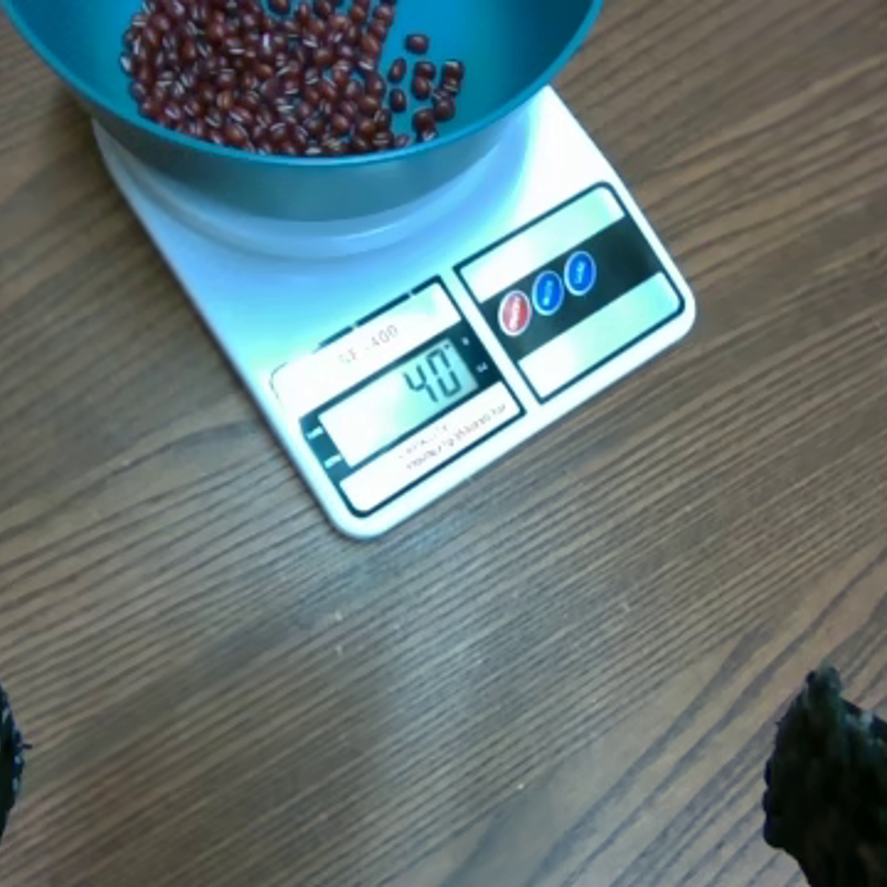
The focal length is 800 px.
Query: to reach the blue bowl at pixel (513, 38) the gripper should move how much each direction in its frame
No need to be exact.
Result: Right: 3 cm / up: 8 cm / forward: 22 cm.
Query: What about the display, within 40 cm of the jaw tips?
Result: Yep.
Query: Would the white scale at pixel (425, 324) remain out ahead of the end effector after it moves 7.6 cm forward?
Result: Yep.
